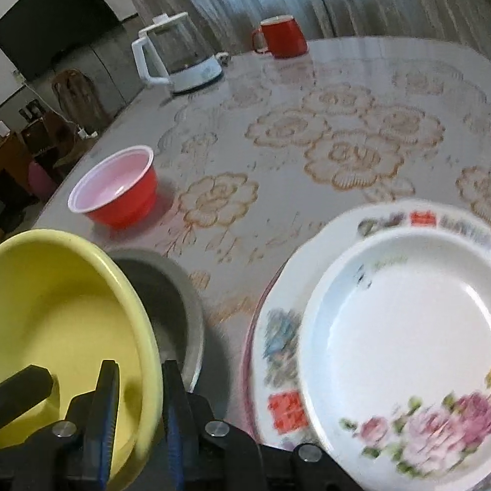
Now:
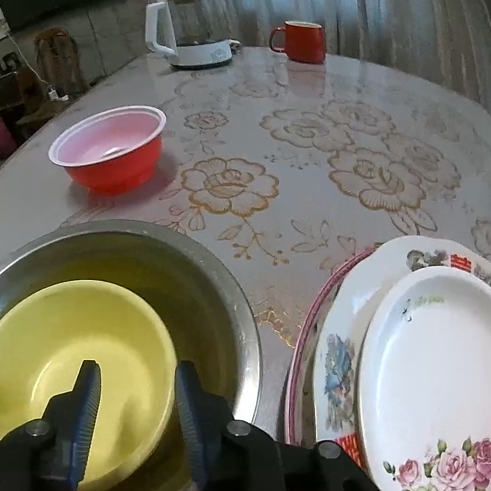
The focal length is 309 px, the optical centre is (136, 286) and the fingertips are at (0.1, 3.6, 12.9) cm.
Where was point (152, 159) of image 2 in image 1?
[150, 191]
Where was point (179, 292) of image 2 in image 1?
[168, 302]
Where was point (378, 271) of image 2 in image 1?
[326, 246]
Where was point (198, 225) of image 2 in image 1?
[190, 240]
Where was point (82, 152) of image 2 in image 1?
[94, 197]
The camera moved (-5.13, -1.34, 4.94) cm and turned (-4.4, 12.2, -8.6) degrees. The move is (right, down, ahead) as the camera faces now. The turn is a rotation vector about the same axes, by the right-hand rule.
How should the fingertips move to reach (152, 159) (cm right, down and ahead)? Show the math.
In image 1: (150, 191)
Lens distortion: small
With the camera's turn undone = (150, 191) rotated by (4.4, -12.2, 8.6) degrees = (100, 162)
Parallax in x = 100 - 152 = -52 px
Pixels from centre = 100 - 136 = -36 px
Depth = (focal length * move right - pixels from centre * move ahead) / parallax = (309 * (-5.13) - (-36) * 4.94) / (-52) = (-1585.17 - (-177.84)) / (-52) = -1407.33 / (-52) = 27.1 cm
Right of the camera ≈ 1.5 cm
Down from the camera ≈ -11.9 cm
Offset = (right, down, depth) - fingertips = (1.5, -11.9, 27.1) - (0.1, 3.6, 12.9) = (1.4, -15.5, 14.2) cm
If I closed now, would that point be between the fingertips? no
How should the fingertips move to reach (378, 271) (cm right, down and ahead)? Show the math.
In image 1: (326, 246)
Lens distortion: too large to triangulate
Estimated depth ≈ 12.9 cm
Right of the camera ≈ 13.1 cm
Down from the camera ≈ -0.9 cm
Offset = (right, down, depth) - fingertips = (13.1, -0.9, 12.9) - (0.1, 3.6, 12.9) = (13.0, -4.5, 0.0) cm
If I closed now, would that point be between the fingertips? no
